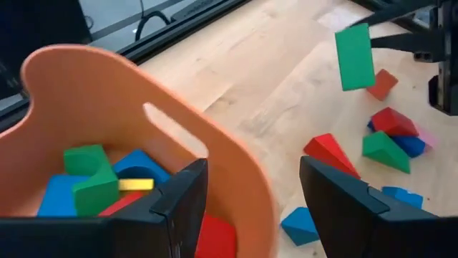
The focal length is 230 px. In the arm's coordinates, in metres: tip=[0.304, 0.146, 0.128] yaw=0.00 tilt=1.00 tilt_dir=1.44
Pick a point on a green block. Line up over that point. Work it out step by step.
Green block: pixel (352, 38)
Where the gripper would land: (224, 217)
Error right in the picture ≈ 0.115 m
Error up in the picture ≈ 0.162 m
Picture right, in the arm's axes = (cos(yaw), sin(yaw)) = (cos(0.00), sin(0.00)) = (1.000, 0.000)
Picture up, in the arm's axes = (-sin(yaw), cos(yaw)) = (0.000, 1.000)
Move = error right × picture right + error up × picture up = 0.115 × (1.000, 0.000) + 0.162 × (0.000, 1.000) = (0.115, 0.162) m
New position = tip + move = (0.304, 0.146) + (0.115, 0.162) = (0.419, 0.308) m
Length of the move = √(0.115² + 0.162²) = 0.199 m
Lined up already (within 0.02 m)? 0.199 ≥ 0.02, so no
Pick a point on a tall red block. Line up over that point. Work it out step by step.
Tall red block: pixel (323, 149)
Where the gripper would land: (224, 217)
Error right in the picture ≈ 0.117 m
Error up in the picture ≈ 0.089 m
Picture right, in the arm's axes = (cos(yaw), sin(yaw)) = (cos(0.00), sin(0.00)) = (1.000, 0.000)
Picture up, in the arm's axes = (-sin(yaw), cos(yaw)) = (0.000, 1.000)
Move = error right × picture right + error up × picture up = 0.117 × (1.000, 0.000) + 0.089 × (0.000, 1.000) = (0.117, 0.089) m
New position = tip + move = (0.304, 0.146) + (0.117, 0.089) = (0.421, 0.235) m
Length of the move = √(0.117² + 0.089²) = 0.147 m
Lined up already (within 0.02 m)? 0.147 ≥ 0.02, so no
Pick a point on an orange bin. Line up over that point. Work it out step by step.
Orange bin: pixel (91, 89)
Where the gripper would land: (224, 217)
Error right in the picture ≈ -0.108 m
Error up in the picture ≈ 0.075 m
Picture right, in the arm's axes = (cos(yaw), sin(yaw)) = (cos(0.00), sin(0.00)) = (1.000, 0.000)
Picture up, in the arm's axes = (-sin(yaw), cos(yaw)) = (0.000, 1.000)
Move = error right × picture right + error up × picture up = -0.108 × (1.000, 0.000) + 0.075 × (0.000, 1.000) = (-0.108, 0.075) m
New position = tip + move = (0.304, 0.146) + (-0.108, 0.075) = (0.196, 0.221) m
Length of the move = √((-0.108)² + 0.075²) = 0.131 m
Lined up already (within 0.02 m)? 0.131 ≥ 0.02, so no
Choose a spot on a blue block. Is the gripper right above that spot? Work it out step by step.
Blue block: pixel (298, 225)
Where the gripper would land: (224, 217)
Error right in the picture ≈ 0.078 m
Error up in the picture ≈ 0.009 m, after correcting for the viewing angle (in raw pixels, the point is below the landing spot)
Picture right, in the arm's axes = (cos(yaw), sin(yaw)) = (cos(0.00), sin(0.00)) = (1.000, 0.000)
Picture up, in the arm's axes = (-sin(yaw), cos(yaw)) = (0.000, 1.000)
Move = error right × picture right + error up × picture up = 0.078 × (1.000, 0.000) + 0.009 × (0.000, 1.000) = (0.078, 0.009) m
New position = tip + move = (0.304, 0.146) + (0.078, 0.009) = (0.382, 0.155) m
Length of the move = √(0.078² + 0.009²) = 0.079 m
Lined up (within 0.02 m)? 0.079 ≥ 0.02, so no
